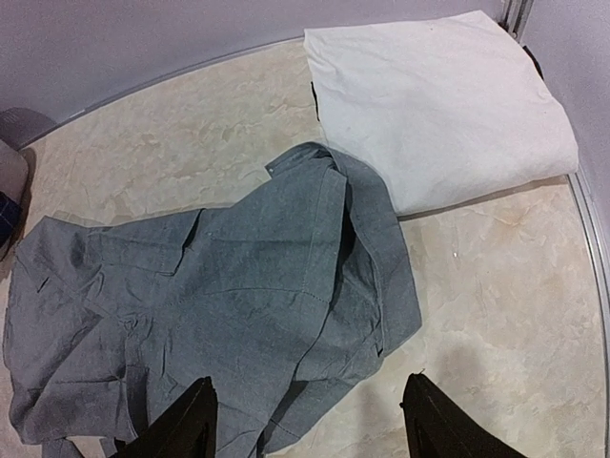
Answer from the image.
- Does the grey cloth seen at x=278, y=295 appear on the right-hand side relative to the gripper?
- No
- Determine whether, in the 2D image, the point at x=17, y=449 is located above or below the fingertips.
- Below
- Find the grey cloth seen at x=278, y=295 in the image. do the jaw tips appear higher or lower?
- Lower
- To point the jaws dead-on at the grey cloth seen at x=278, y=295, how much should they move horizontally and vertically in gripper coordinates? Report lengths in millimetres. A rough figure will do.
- Left 25 mm, then down 85 mm
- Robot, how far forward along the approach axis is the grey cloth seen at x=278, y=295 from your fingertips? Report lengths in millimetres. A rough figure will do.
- Approximately 169 mm
